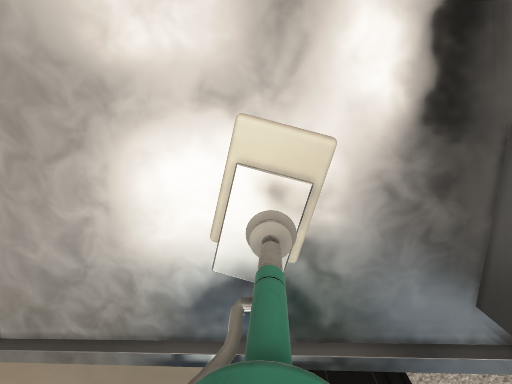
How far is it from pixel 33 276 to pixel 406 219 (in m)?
0.622

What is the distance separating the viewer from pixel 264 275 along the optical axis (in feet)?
0.383

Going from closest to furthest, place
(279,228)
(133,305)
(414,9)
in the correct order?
(279,228), (414,9), (133,305)

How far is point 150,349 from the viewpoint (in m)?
0.370

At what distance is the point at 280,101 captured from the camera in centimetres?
27.6

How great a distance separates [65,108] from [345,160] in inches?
15.71

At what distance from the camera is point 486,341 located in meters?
0.335

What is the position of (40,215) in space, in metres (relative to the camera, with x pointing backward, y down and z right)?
(-0.345, 0.038, -0.351)

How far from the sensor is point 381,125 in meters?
0.273

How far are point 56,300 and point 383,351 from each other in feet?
1.868

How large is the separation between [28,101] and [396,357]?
66.4 centimetres

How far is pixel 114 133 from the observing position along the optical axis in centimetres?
30.4

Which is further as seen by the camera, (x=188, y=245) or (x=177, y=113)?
(x=188, y=245)

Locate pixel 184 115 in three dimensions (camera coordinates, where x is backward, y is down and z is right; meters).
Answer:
(-0.290, -0.105, -0.098)

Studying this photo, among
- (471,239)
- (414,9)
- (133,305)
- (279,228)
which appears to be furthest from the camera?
(133,305)

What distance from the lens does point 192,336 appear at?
0.380 metres

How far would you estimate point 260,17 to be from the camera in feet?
0.839

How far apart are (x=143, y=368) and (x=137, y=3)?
1.625 meters

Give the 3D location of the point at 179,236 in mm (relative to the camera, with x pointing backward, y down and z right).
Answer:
(-334, 70, -121)

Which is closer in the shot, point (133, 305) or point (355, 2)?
point (355, 2)

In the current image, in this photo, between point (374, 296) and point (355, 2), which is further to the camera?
point (374, 296)

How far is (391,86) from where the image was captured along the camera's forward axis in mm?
262

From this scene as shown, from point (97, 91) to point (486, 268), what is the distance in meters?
0.599
